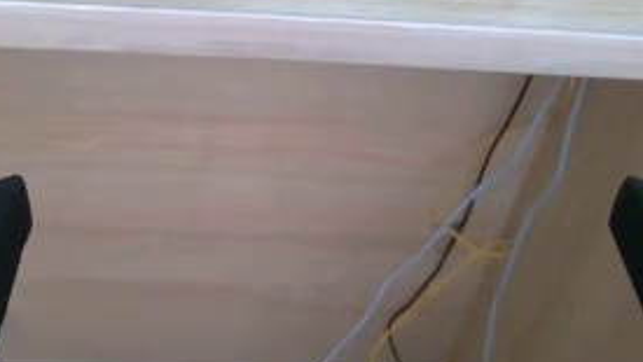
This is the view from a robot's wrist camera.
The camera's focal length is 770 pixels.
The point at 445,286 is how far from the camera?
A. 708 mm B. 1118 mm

B. 1118 mm

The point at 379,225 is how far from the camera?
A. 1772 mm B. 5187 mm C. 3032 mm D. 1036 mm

D. 1036 mm

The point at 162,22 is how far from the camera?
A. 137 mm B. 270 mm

B. 270 mm

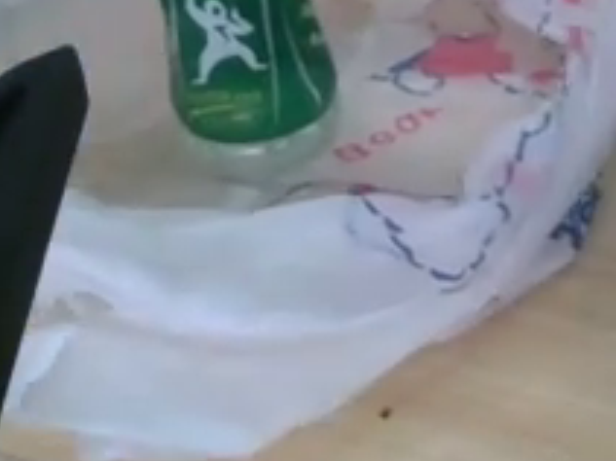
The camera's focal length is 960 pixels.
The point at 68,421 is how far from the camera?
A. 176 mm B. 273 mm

B. 273 mm

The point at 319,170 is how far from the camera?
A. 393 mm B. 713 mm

A. 393 mm

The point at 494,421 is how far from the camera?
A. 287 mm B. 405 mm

A. 287 mm

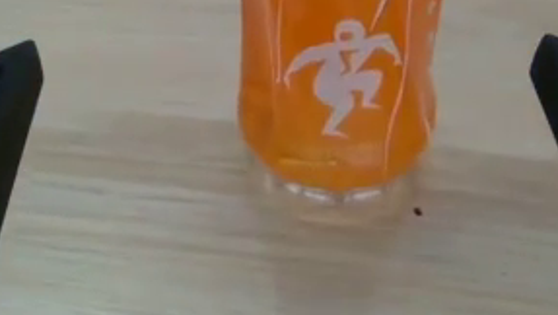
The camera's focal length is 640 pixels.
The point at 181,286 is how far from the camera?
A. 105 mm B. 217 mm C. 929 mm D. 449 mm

B. 217 mm

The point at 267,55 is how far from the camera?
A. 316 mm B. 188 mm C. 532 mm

B. 188 mm

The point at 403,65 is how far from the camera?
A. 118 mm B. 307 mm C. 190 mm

C. 190 mm

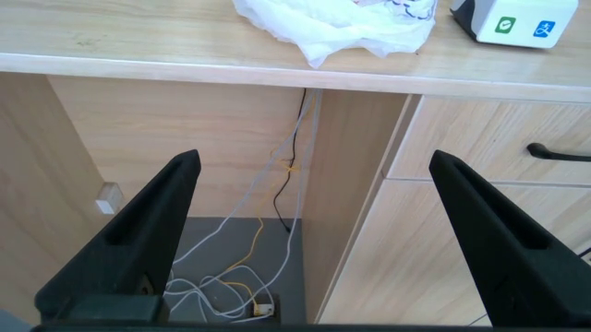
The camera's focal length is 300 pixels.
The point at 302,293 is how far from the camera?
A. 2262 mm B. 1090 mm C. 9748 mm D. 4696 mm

B. 1090 mm

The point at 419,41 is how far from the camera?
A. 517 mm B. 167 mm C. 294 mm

C. 294 mm

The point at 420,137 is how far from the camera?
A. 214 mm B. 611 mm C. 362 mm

C. 362 mm

